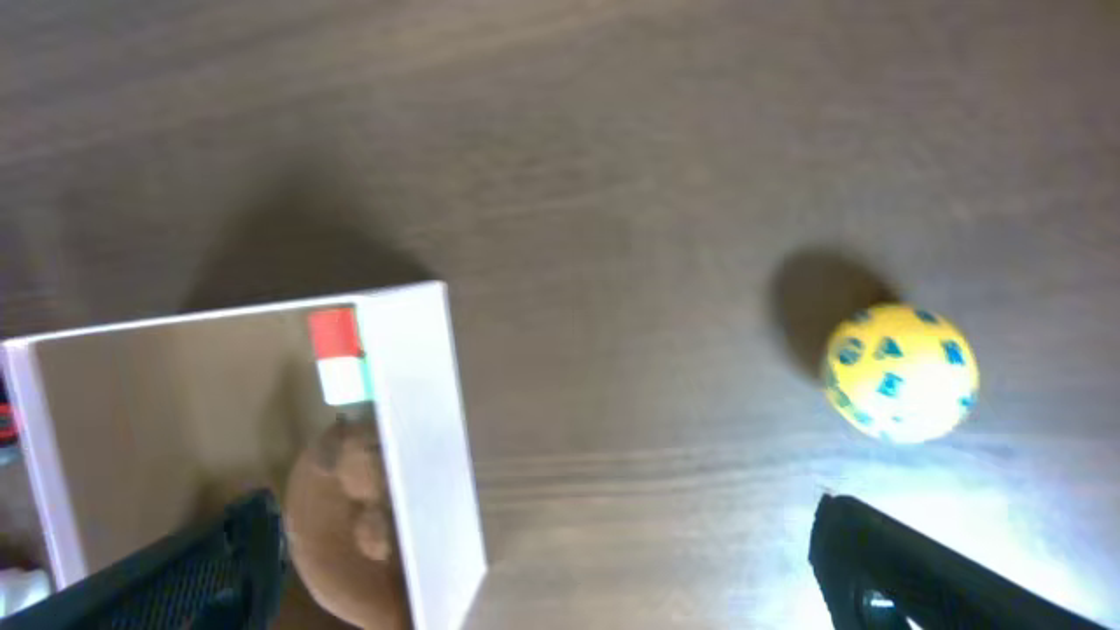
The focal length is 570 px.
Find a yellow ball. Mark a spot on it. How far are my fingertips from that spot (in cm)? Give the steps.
Where the fingertips would meet: at (553, 521), depth ≈ 9.5 cm
Yellow ball: at (900, 361), depth ≈ 25.6 cm
Ahead = object depth − fingertip depth = 25.6 − 9.5 = 16.1 cm
Right of the fingertips ≈ 15.7 cm
Down from the fingertips ≈ -1.3 cm
Straight-line distance = √(ahead² + right² + down²) = √(16.1² + 15.7² + (-1.3)²) = 22.5 cm
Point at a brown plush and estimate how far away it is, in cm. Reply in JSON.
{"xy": [336, 501], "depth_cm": 29.2}
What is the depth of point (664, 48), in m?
0.31
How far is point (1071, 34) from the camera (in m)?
0.29
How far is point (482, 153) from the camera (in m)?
0.33
